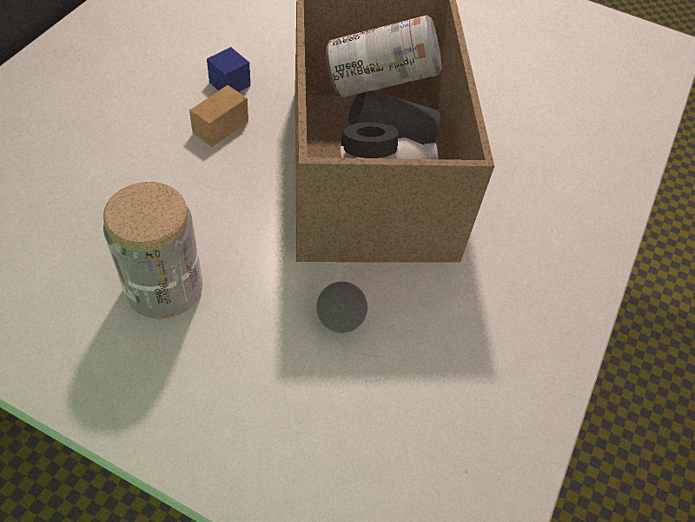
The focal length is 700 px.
Prompt: If I drew a straight line from the ball seen at (341, 307) to the can seen at (384, 56), how long would it be? A rough figure will do.
Response: I'd say 280 mm.

Prompt: If I drew a straight line from the block seen at (228, 70) to the surface at (417, 97), how long would it be? A rough figure will do.
Response: I'd say 272 mm.

Prompt: If I drew a straight line from the surface at (26, 261) to the jar seen at (154, 249), how long would it be? A rough figure will do.
Response: I'd say 228 mm.

Prompt: If I drew a straight line from the surface at (626, 488) to the surface at (186, 312), how long would it be? A rough figure will do.
Response: I'd say 1003 mm.

